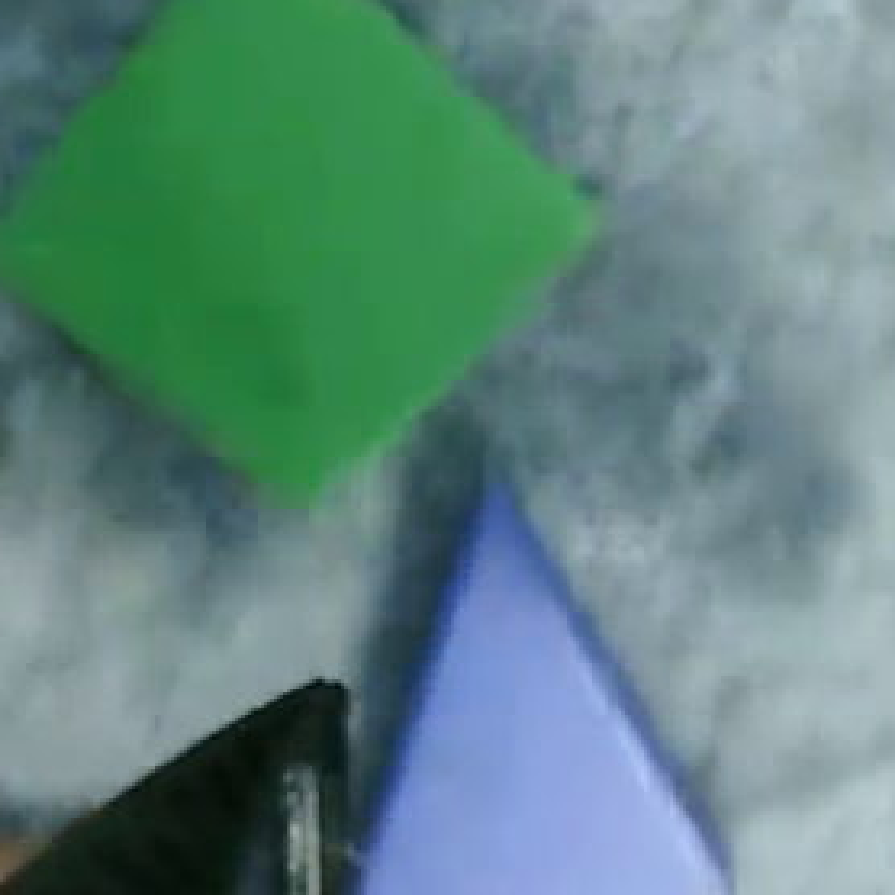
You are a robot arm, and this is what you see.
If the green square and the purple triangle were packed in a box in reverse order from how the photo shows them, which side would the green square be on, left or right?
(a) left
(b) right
(b)
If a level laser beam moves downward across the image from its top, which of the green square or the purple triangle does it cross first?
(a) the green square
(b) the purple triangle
(a)
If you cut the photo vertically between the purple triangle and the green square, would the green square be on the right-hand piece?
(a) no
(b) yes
(a)
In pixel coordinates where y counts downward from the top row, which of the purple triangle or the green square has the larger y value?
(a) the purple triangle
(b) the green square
(a)
